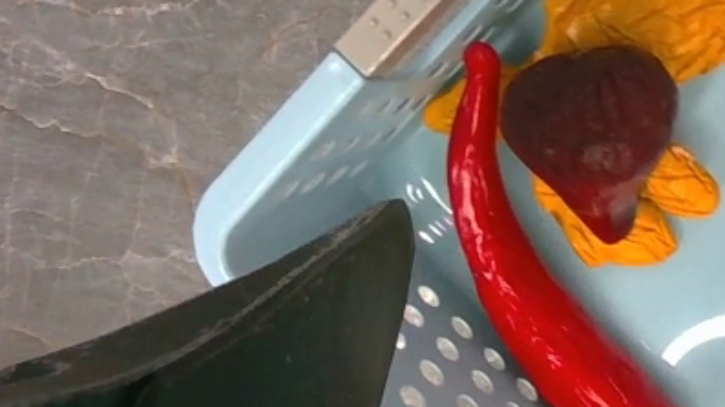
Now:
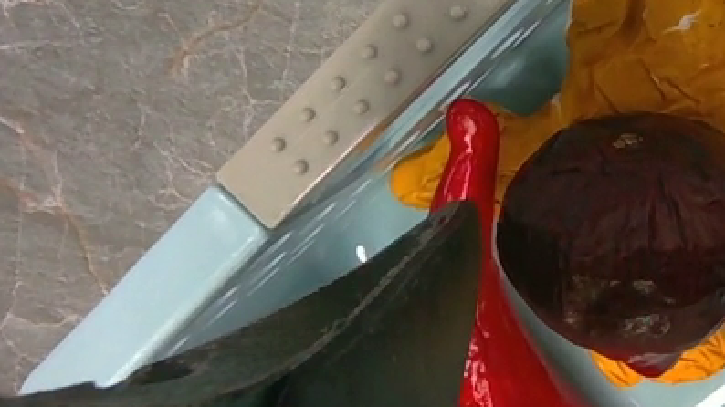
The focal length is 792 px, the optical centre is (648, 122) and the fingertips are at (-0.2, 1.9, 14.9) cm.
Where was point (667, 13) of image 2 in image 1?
out of view
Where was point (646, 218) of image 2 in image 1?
[595, 85]
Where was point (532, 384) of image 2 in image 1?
[523, 256]
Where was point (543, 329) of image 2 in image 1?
[531, 212]
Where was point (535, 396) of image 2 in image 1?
[526, 266]
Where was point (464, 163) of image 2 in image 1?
[476, 84]
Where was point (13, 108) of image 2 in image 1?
[146, 88]
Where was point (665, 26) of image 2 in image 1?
out of view
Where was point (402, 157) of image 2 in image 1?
[432, 96]
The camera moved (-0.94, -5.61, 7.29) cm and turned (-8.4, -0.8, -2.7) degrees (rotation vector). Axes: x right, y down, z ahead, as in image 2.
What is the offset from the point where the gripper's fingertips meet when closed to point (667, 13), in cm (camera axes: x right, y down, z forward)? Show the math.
Same point in image 1: out of view, so can't triangulate
Depth ≈ 15.7 cm
Right of the camera = (x - centre x) × depth / focal length = (667 - 648) × 15.7 / 792 = 0.4 cm
Down from the camera = (y - centre y) × depth / focal length = (13 - 122) × 15.7 / 792 = -2.2 cm
Offset = (right, down, depth) - fingertips = (0.4, -2.2, 15.7) - (-0.2, 1.9, 14.9) = (0.6, -4.1, 0.8) cm
If I closed now, would that point be between the fingertips? no
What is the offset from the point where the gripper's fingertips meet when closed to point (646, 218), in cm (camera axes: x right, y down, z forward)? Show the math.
Same point in image 1: (595, 85)
Lens distortion: small
Without the rotation = (595, 85) rotated by (8.4, 0.8, 2.7) degrees = (610, -35)
Parallax in y = -35 - 218 = -253 px
Pixels from centre = -35 - 122 = -157 px
Depth = (focal length × move down - pixels from centre × move ahead) / parallax = (792 × (-5.61) - (-157) × 7.29) / (-253) = (-4443.12 - (-1144.53)) / (-253) = -3298.59 / (-253) = 13.0 cm
Right of the camera = (x - centre x) × depth / focal length = (646 - 648) × 13.0 / 792 = 0.0 cm
Down from the camera = (y - centre y) × depth / focal length = (218 - 122) × 13.0 / 792 = 1.6 cm
Offset = (right, down, depth) - fingertips = (0.0, 1.6, 13.0) - (-0.2, 1.9, 14.9) = (0.2, -0.3, -1.9) cm
If I closed now, would that point be between the fingertips? maybe
